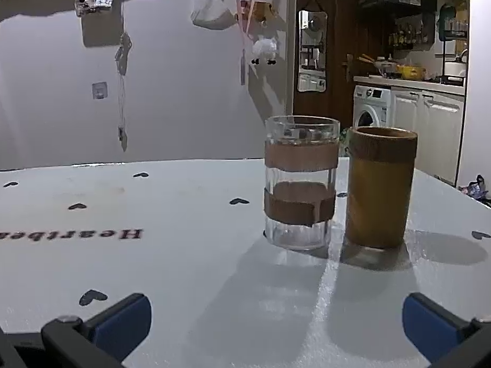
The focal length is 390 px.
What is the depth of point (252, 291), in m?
0.323
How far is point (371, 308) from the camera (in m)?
0.300
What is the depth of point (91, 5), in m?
1.077
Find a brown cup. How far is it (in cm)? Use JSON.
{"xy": [383, 154], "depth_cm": 37.7}
